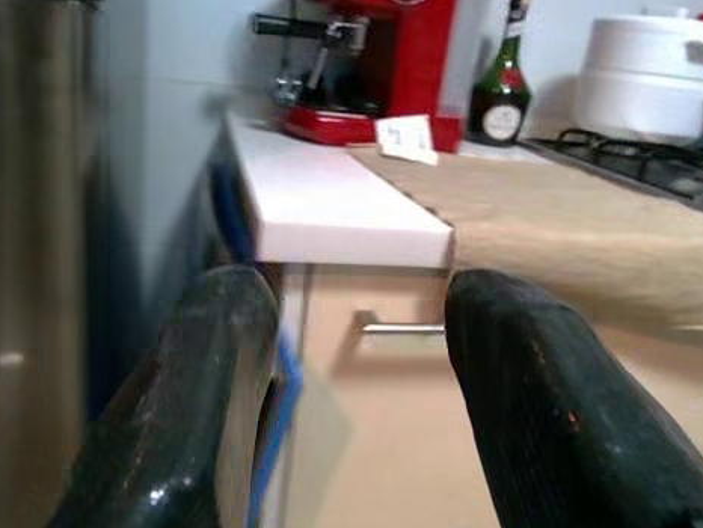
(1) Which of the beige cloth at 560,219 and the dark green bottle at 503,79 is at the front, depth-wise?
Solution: In the comparison between the beige cloth at 560,219 and the dark green bottle at 503,79, the closer to the camera is the beige cloth.
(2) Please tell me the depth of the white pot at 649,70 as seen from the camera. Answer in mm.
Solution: Along the camera's viewing axis, the white pot at 649,70 is 867 mm out.
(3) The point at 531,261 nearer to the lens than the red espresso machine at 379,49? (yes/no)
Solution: yes
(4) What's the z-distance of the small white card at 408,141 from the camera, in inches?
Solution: The camera sees the small white card at 408,141 at a depth of 32.3 in.
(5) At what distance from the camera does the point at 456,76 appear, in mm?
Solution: The distance between the lens and the point at 456,76 is 816 mm.
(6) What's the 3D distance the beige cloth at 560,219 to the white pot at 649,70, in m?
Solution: Straight-line distance, the beige cloth at 560,219 to the white pot at 649,70: 0.431 m.
